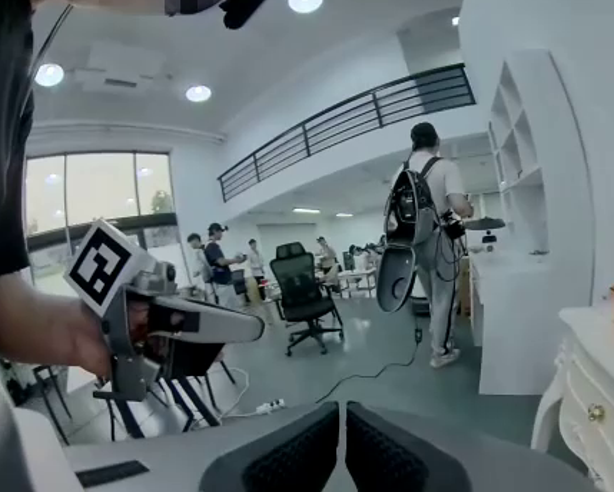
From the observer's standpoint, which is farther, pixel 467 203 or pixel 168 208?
pixel 168 208

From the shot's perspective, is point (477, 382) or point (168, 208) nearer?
point (477, 382)

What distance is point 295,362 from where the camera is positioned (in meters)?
1.794

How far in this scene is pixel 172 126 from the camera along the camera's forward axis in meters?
4.423

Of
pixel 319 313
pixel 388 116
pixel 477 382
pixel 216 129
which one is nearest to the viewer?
pixel 477 382

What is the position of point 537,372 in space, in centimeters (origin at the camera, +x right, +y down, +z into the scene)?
(125.8, 63.8, 63.6)

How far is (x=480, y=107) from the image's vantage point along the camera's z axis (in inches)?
96.23

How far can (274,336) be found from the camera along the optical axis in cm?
256.8

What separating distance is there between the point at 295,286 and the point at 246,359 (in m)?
0.934

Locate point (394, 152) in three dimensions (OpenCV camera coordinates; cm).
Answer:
(133.9, -155.3, 324.5)

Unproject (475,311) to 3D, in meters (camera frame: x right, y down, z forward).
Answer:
(1.358, 0.479, 1.356)

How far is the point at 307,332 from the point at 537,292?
1.966m

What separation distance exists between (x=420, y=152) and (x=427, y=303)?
1692mm

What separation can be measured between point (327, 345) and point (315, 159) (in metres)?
3.323

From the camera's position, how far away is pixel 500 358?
78.3 centimetres

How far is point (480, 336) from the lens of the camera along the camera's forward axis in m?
1.310

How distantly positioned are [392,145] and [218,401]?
3.968 m

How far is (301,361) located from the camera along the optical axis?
180.2 cm

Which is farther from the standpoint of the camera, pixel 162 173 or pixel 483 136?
pixel 162 173

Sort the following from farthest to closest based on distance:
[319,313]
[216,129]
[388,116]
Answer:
1. [216,129]
2. [388,116]
3. [319,313]

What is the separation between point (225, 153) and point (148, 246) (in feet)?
9.322

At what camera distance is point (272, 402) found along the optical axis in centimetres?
122.1

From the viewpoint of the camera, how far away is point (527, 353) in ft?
2.254
